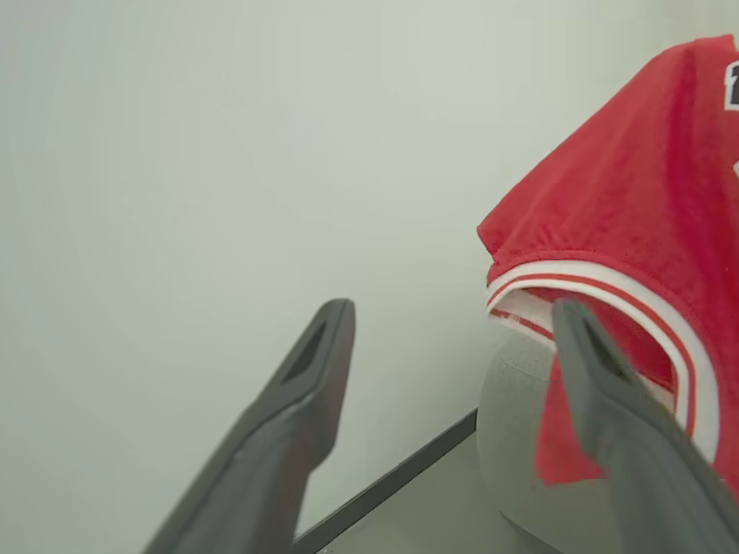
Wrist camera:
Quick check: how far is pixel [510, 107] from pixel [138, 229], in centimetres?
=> approx. 64.4 centimetres
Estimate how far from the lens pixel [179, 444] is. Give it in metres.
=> approx. 0.688 metres
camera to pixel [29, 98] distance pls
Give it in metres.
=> approx. 0.561 metres
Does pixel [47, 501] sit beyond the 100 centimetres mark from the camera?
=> no
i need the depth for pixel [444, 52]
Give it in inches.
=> approx. 31.5 inches
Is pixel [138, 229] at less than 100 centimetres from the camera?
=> yes
